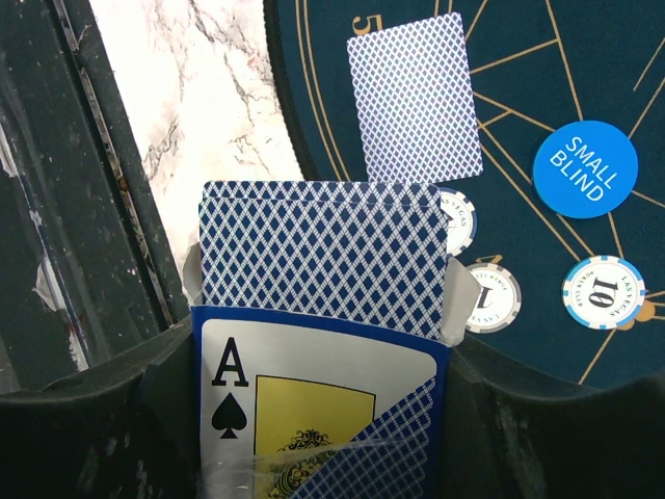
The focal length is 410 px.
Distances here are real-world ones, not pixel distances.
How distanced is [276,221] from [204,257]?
0.021 meters

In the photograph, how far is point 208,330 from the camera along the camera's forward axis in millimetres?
103

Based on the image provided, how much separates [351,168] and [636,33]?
0.159m

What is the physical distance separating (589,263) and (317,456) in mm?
186

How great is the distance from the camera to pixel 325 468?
10.2 centimetres

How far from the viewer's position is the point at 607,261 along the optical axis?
21.4cm

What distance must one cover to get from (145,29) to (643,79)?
286 millimetres

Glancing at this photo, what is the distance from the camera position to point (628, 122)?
208 mm

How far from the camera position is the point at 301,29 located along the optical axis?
23.3 cm

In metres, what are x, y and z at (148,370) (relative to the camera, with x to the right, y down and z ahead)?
(-0.038, 0.024, 0.081)

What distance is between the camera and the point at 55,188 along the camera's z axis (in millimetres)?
279

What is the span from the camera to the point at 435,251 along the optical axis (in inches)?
3.58

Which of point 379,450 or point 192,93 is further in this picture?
point 192,93

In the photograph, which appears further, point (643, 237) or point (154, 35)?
point (154, 35)

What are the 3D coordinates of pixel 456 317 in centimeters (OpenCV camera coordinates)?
(2.8, 1.5, 9.4)

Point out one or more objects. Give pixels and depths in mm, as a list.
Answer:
- outer chip (603,291): 216 mm
- deck (321,256): 97 mm
- blue disc (585,178): 210 mm
- box (321,416): 101 mm

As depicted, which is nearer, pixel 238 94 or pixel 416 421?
pixel 416 421

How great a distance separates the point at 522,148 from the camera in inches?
8.58
